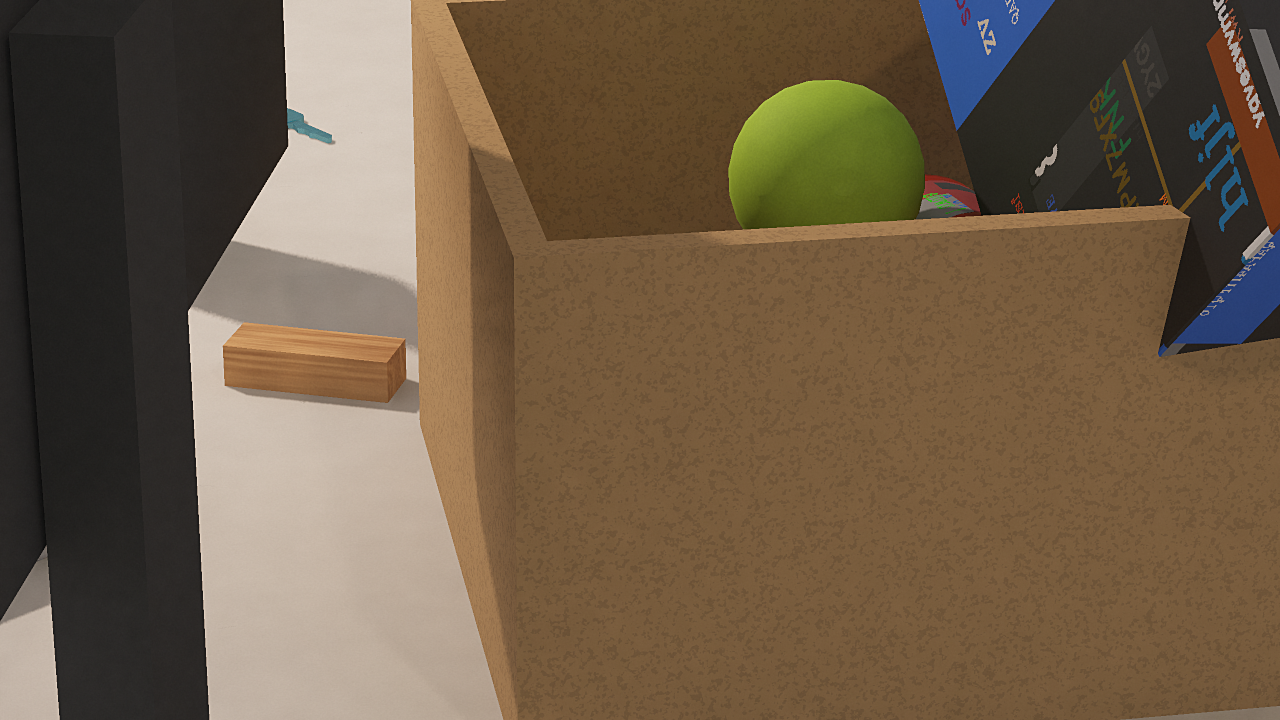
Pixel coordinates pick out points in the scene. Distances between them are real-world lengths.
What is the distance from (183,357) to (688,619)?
213 millimetres

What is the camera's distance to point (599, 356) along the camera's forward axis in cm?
92.6

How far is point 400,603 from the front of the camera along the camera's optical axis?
1077 millimetres

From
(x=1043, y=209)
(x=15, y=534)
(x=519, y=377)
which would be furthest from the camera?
(x=1043, y=209)

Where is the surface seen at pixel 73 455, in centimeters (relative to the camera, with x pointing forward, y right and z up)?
(78.0, -13.9, -2.3)

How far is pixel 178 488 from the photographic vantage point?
82.1 centimetres

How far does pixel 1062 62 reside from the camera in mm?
1010

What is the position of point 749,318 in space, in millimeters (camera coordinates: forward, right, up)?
(930, 32, 12)

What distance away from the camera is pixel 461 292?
1.044 metres

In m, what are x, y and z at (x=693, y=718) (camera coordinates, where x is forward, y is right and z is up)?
(0.980, 0.017, -0.111)

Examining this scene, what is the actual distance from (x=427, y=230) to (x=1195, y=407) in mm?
305

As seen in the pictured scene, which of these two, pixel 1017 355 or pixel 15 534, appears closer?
pixel 15 534

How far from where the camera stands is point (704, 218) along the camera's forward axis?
1.186 meters

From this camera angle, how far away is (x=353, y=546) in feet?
3.661

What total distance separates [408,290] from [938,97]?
0.874 feet

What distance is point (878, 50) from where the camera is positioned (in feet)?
3.844

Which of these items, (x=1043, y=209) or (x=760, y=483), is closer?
(x=760, y=483)

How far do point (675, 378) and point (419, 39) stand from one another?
0.241 meters

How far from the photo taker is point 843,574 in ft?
3.180

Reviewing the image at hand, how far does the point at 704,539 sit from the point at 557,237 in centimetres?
24.9

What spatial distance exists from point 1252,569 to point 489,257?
259mm

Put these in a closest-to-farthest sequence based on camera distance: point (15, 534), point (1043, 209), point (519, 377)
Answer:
point (15, 534)
point (519, 377)
point (1043, 209)
